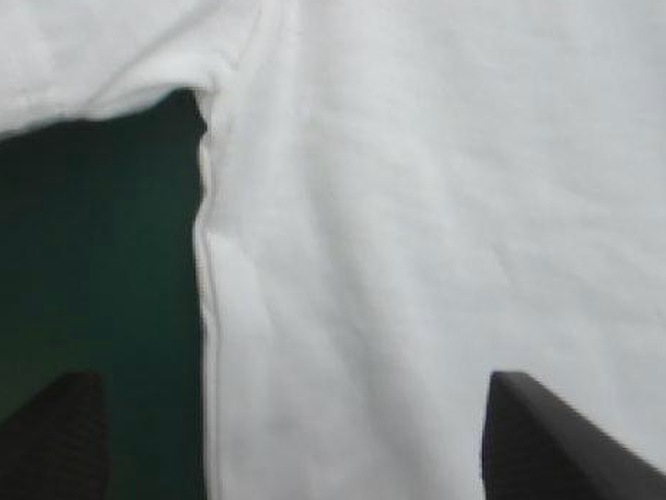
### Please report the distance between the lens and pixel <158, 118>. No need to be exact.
Pixel <158, 118> has a depth from the camera of 179 mm.

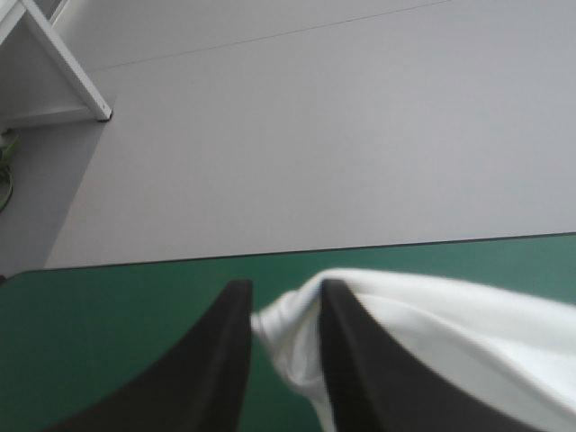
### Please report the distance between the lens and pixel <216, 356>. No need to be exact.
Pixel <216, 356> has a depth from the camera of 80 mm.

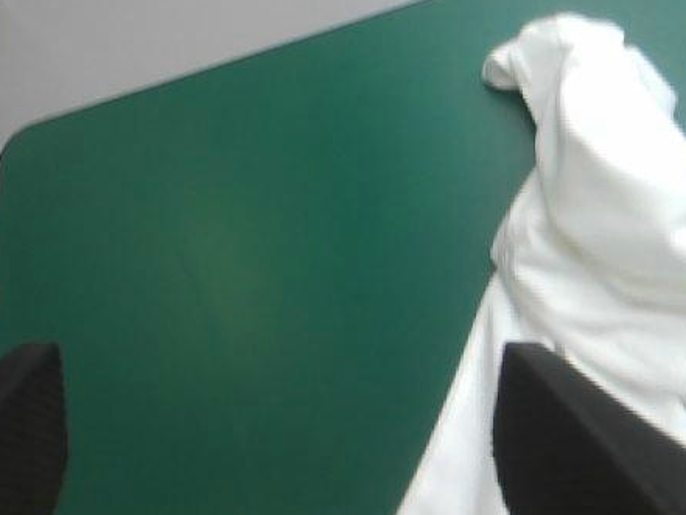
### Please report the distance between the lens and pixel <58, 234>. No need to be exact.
Pixel <58, 234> has a depth from the camera of 560 mm.

